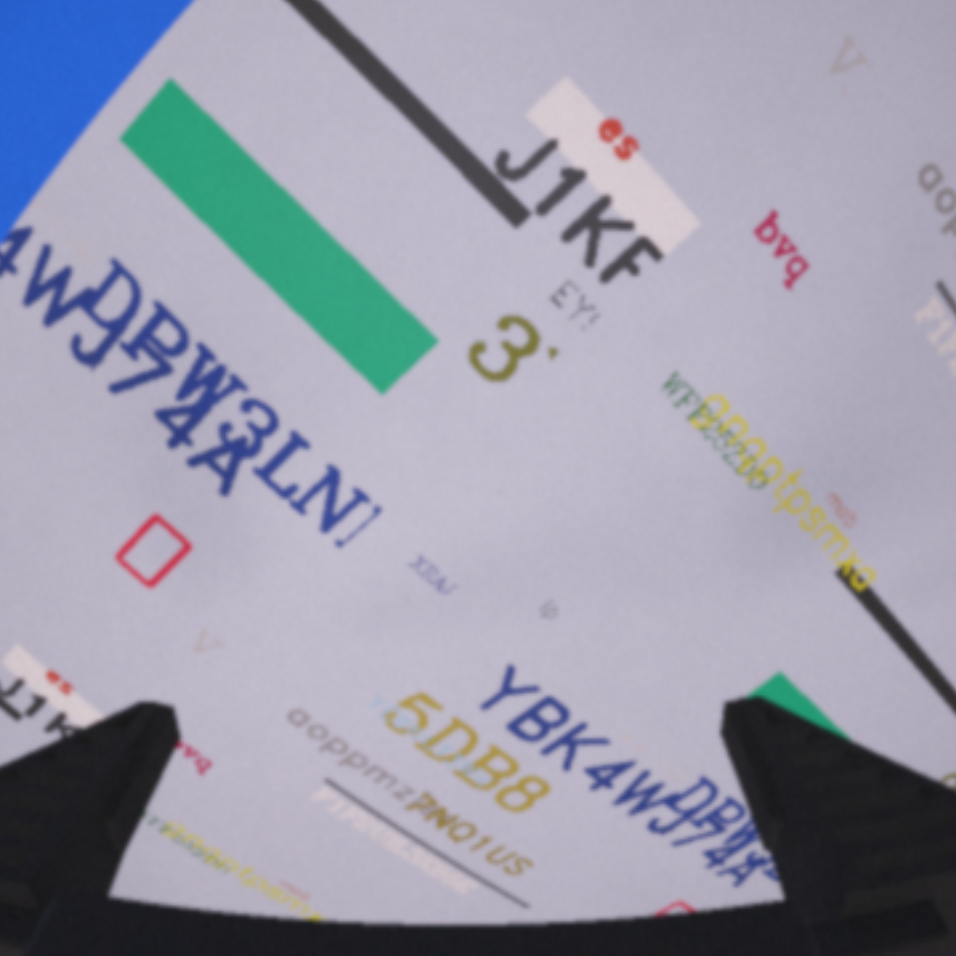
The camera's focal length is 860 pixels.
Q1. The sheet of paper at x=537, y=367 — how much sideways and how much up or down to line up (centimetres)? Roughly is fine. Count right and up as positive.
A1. +1, +5

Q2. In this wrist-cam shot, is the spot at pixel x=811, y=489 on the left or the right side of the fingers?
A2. right

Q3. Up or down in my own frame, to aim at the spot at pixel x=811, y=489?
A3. up

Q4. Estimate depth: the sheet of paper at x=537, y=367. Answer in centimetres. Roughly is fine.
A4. 12

